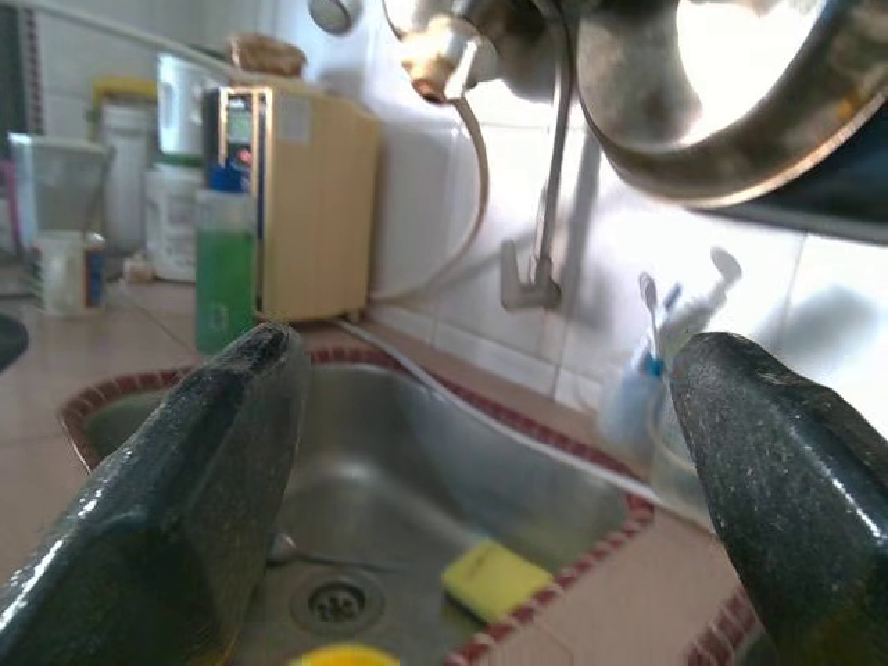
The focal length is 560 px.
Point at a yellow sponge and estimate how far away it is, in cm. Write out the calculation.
Location: (489, 579)
Edge pixels: (461, 603), (519, 558)
Apparent size = √((519 - 461)² + (603 - 558)²) = 73 px
Real size ≈ 6.9 cm
Depth = focal length · real size / apparent size = 560 · 6.9 / 73 = 52.9 cm
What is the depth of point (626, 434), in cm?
47.1
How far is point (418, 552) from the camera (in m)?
0.574
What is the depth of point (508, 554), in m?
0.533
